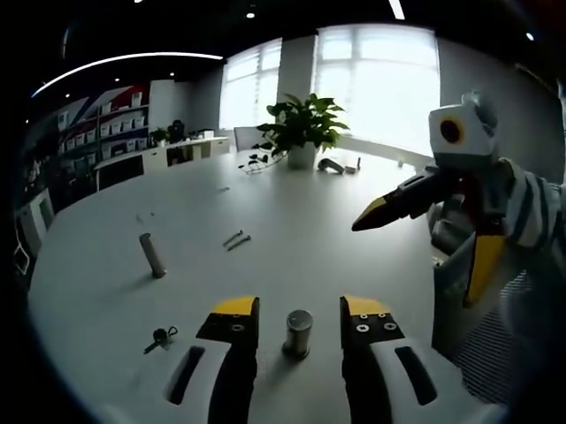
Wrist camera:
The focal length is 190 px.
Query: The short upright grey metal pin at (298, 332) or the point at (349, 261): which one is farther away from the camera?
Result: the point at (349, 261)
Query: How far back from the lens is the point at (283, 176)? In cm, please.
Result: about 69.6 centimeters
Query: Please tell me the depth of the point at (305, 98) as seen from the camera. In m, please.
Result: about 2.330 meters
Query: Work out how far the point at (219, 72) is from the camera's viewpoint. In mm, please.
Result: about 3129 millimeters
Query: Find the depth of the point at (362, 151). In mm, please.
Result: about 2247 millimeters
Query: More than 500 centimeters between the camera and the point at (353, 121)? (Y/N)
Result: N
